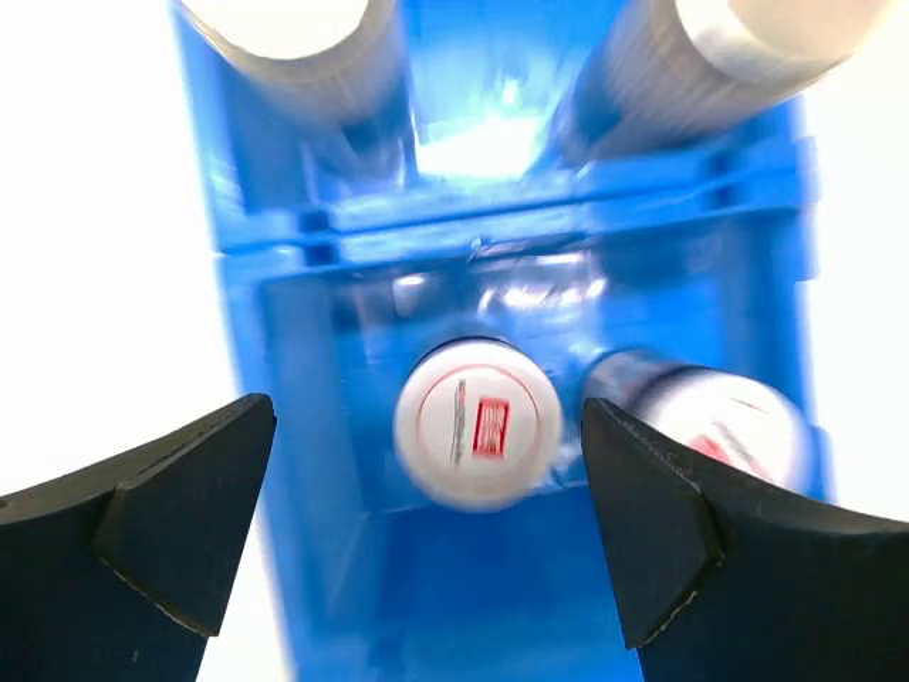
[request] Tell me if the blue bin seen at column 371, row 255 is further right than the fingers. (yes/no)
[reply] no
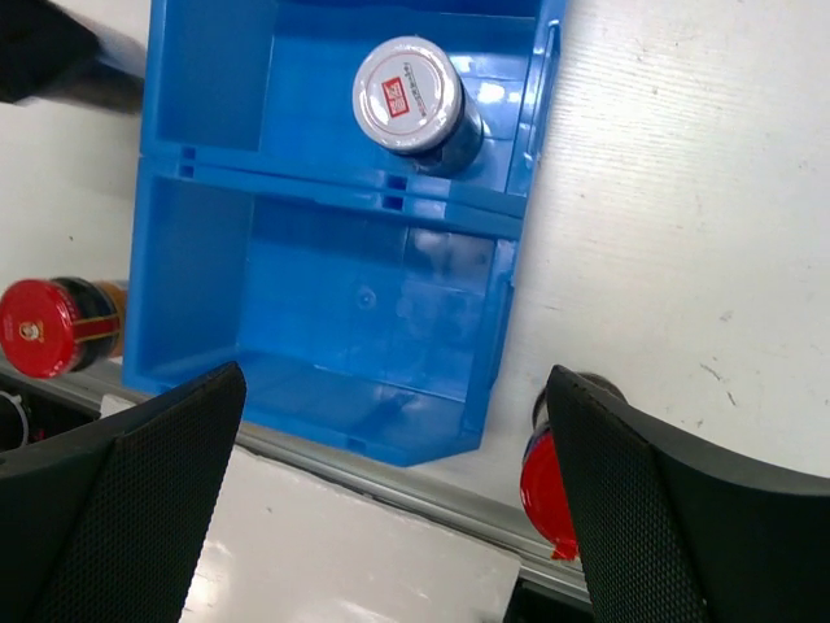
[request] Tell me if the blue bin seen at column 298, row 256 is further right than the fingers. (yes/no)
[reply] no
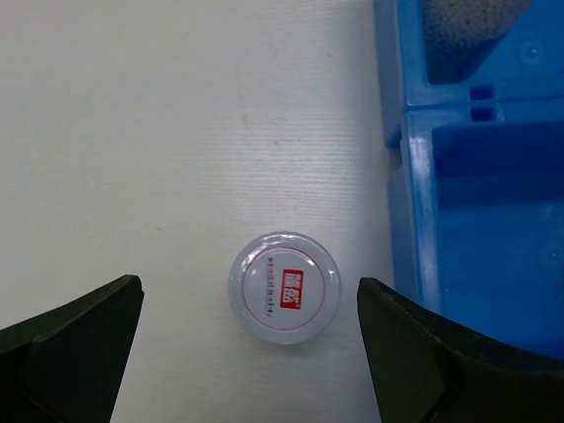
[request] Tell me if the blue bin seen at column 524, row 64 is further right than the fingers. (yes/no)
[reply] yes
